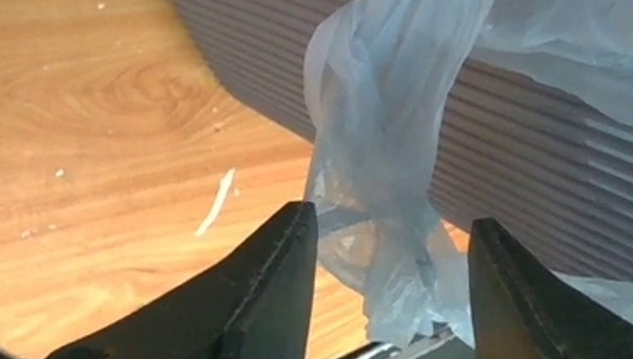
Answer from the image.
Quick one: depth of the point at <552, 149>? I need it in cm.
14.6
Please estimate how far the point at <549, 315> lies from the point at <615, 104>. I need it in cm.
5.2
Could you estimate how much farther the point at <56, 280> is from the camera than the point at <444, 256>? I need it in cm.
15.7
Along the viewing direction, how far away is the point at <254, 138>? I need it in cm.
34.8
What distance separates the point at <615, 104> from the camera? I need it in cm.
12.3
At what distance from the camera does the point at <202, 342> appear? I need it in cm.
8.0
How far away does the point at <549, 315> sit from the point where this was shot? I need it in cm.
8.9
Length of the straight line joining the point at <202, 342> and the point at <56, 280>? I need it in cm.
24.5
